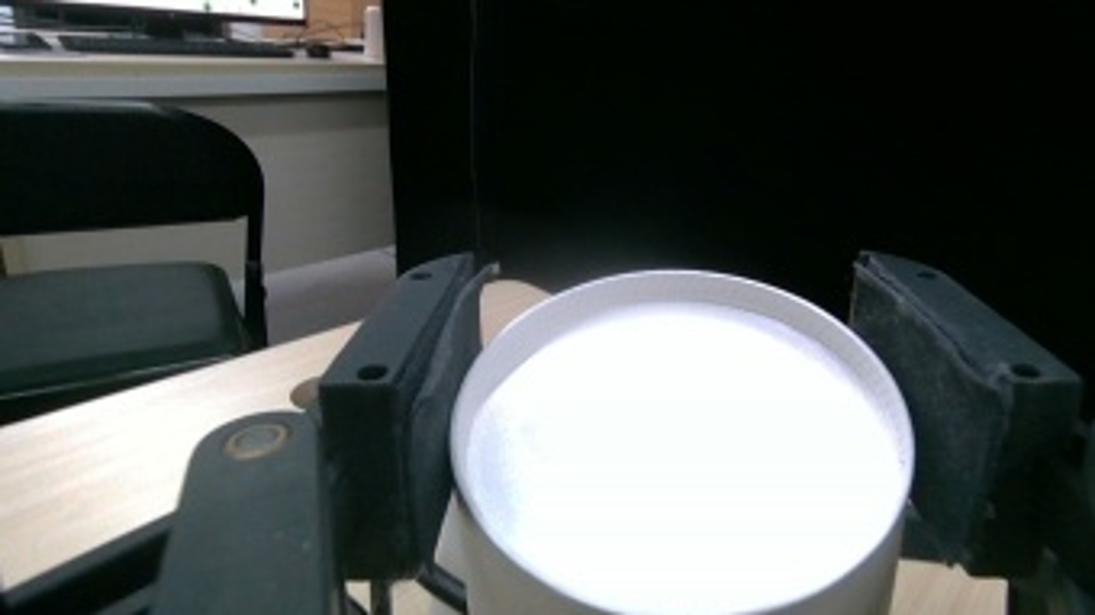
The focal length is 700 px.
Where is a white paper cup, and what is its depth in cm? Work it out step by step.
Pixel: (681, 429)
Edge pixels: (455, 458), (909, 458)
Span in the image = 909 - 455 = 454 px
Real span ≈ 4.9 cm
Distance = focal length × real span / span in the image = 700 × 4.9 / 454 = 7.6 cm
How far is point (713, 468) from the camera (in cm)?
7.6
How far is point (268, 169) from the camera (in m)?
1.594
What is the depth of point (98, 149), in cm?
81.5
